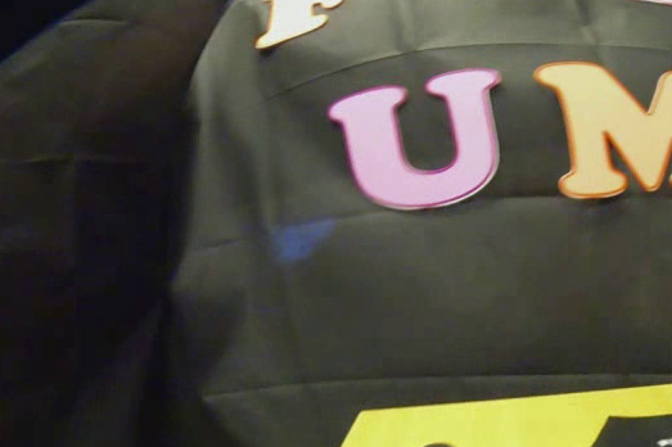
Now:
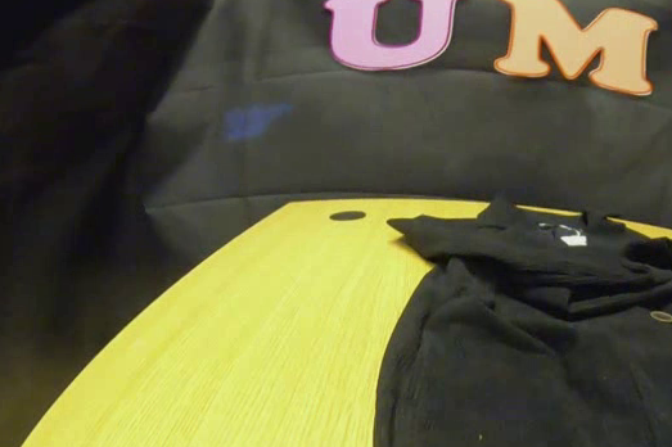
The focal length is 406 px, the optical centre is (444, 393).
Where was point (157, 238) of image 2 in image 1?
[222, 431]
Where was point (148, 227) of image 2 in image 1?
[210, 421]
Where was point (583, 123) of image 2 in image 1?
out of view
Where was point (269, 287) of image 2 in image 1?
out of view
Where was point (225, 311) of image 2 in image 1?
out of view
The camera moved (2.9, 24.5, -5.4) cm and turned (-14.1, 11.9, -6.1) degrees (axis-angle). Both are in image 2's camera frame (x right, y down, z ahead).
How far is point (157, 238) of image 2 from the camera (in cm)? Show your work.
Match in image 1: (222, 431)
Lens distortion: too large to triangulate
Depth ≈ 69.9 cm
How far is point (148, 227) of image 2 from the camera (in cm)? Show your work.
Match in image 1: (210, 421)
Lens distortion: too large to triangulate
Depth ≈ 65.9 cm
